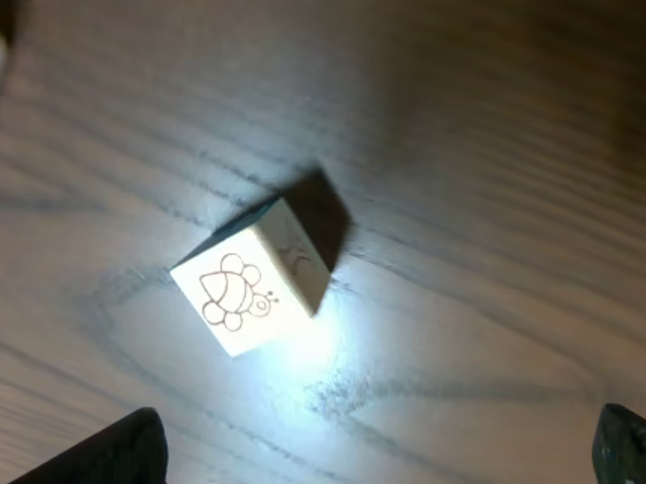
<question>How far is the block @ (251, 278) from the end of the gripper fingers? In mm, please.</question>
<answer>56 millimeters</answer>
